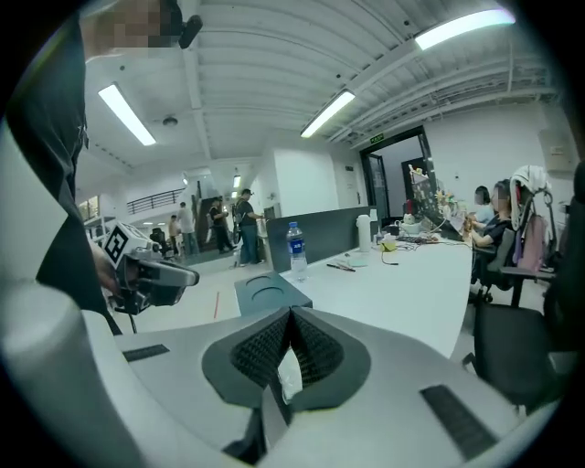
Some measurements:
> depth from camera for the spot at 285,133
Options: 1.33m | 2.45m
2.45m
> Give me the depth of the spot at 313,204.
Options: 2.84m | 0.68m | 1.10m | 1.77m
2.84m
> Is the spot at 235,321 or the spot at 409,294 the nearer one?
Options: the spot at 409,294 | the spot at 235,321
the spot at 235,321
